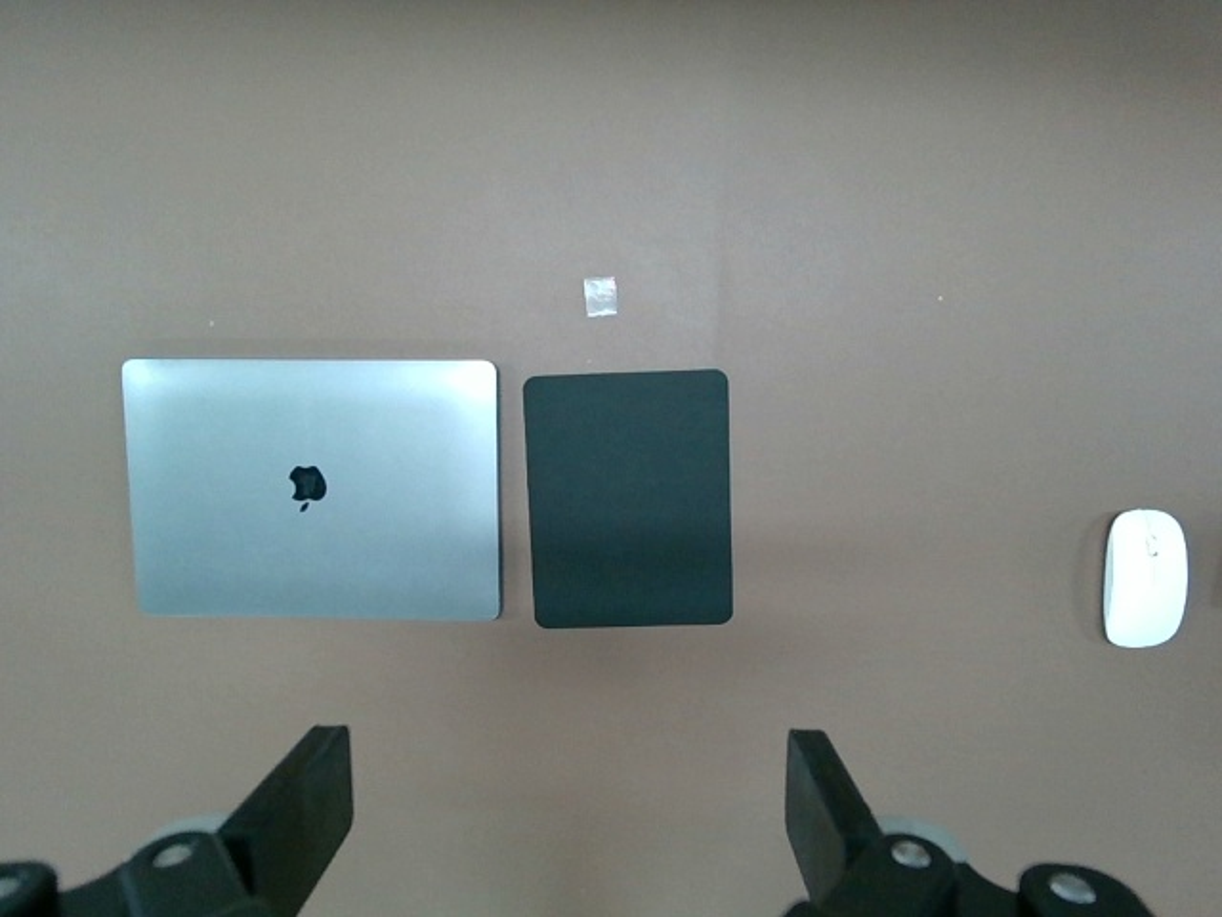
estimated width of the laptop at column 308, row 488 - 0.21 m
line length the white mouse at column 1148, row 553 to the laptop at column 308, row 488 - 0.67 m
the laptop at column 308, row 488 real-world length - 0.31 m
the white mouse depth (from camera) - 0.57 m
